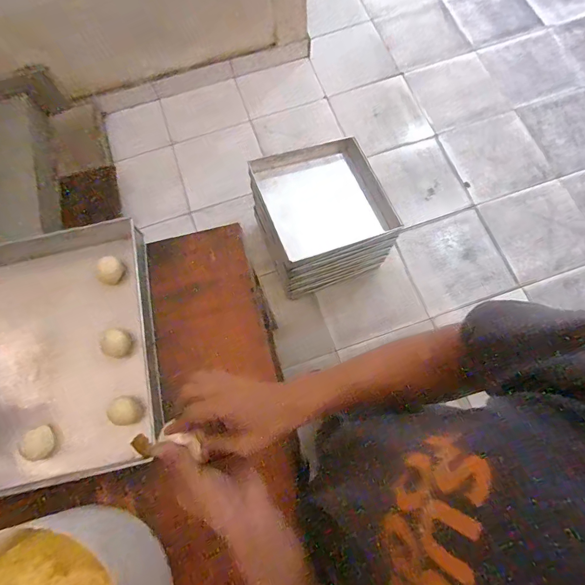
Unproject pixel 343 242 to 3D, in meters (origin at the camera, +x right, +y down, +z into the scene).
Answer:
(0.175, -0.172, 1.276)

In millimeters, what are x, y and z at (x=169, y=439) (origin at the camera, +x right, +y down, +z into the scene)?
(-116, 138, 350)

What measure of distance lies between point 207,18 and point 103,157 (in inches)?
31.94

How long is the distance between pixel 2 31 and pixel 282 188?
1286mm

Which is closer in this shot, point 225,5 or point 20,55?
point 20,55

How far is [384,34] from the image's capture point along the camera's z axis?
2.033 m

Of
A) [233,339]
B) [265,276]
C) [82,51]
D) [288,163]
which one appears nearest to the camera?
[233,339]

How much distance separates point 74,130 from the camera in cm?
169.5

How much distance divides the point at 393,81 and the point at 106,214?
4.826ft

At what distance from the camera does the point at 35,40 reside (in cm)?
153.9

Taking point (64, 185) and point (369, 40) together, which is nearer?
point (64, 185)

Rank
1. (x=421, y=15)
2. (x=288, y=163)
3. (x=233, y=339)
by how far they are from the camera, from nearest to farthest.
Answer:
(x=233, y=339) → (x=288, y=163) → (x=421, y=15)

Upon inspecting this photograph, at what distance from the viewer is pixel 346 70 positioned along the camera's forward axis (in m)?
1.918

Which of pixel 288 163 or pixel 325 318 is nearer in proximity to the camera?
pixel 288 163

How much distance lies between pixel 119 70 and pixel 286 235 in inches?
50.47

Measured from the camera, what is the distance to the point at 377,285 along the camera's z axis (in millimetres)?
1526

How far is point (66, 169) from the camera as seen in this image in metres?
1.625

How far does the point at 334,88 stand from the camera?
1.901 metres

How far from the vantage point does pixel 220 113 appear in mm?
1856

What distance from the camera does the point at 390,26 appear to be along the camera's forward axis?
1.968 m

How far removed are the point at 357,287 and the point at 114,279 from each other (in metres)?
1.036

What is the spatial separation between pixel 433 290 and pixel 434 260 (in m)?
0.136

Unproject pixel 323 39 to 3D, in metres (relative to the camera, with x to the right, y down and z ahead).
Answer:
(0.158, -1.268, 1.859)
